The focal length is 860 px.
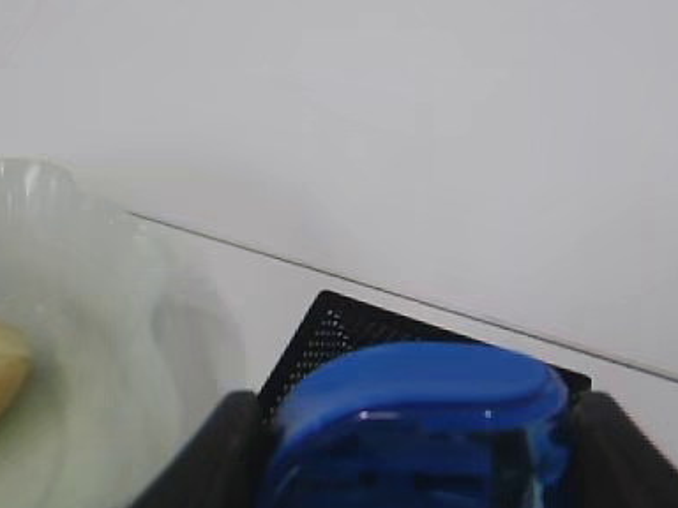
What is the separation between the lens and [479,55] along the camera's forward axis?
418mm

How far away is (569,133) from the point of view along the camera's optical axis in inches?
14.85

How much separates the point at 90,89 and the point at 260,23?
0.310ft

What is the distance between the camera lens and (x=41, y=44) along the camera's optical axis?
0.499 metres

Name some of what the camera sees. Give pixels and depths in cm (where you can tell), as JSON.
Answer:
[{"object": "black mesh pen holder", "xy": [336, 339]}, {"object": "blue pencil sharpener", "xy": [414, 491], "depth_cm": 10.3}]

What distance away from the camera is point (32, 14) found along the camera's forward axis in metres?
0.518

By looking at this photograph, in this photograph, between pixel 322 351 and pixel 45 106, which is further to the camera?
pixel 45 106

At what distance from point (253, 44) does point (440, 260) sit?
177mm

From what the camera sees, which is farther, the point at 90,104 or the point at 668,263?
the point at 90,104

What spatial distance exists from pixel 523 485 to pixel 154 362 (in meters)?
0.208

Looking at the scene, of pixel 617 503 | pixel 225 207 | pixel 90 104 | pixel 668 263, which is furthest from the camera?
pixel 90 104

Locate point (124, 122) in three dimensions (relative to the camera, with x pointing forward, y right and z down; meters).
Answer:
(0.446, -0.107, -0.066)

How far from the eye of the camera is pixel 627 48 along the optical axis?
1.309ft

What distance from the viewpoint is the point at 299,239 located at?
37.7 centimetres

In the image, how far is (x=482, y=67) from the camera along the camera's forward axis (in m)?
0.413

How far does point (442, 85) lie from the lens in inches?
16.20

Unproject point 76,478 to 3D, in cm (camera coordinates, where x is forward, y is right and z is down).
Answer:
(33.3, -9.5, 8.2)

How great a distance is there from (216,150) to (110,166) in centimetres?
5.2
